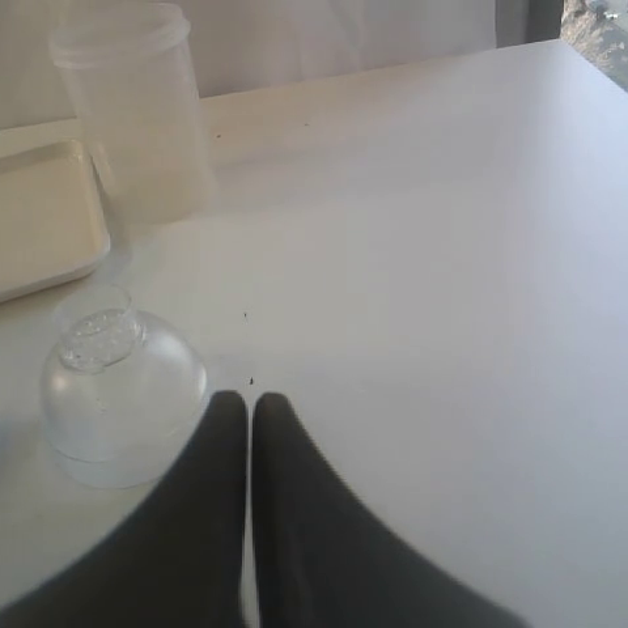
1. How far do the fingertips need to slide left or right to match up with the frosted translucent tumbler located at <121, 58>?
left 0.077 m
2. How far to go forward till I'm level with the frosted translucent tumbler located at <121, 58>?
roughly 0.357 m
